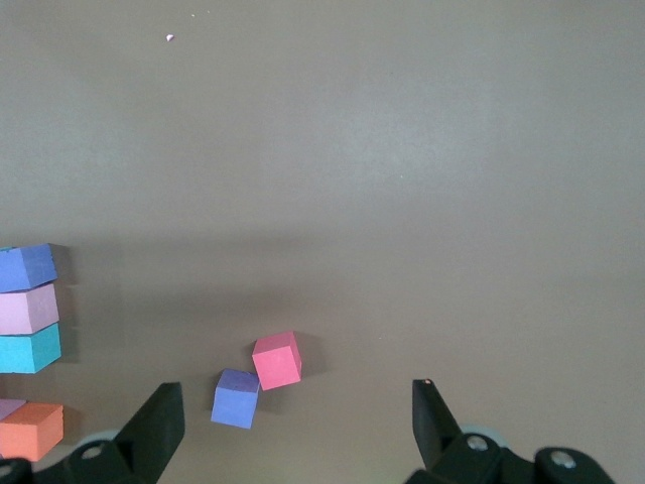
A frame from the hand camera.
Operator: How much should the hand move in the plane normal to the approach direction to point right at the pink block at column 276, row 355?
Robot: left 6 cm and down 15 cm
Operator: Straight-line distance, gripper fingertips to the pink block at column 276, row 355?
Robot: 43 cm
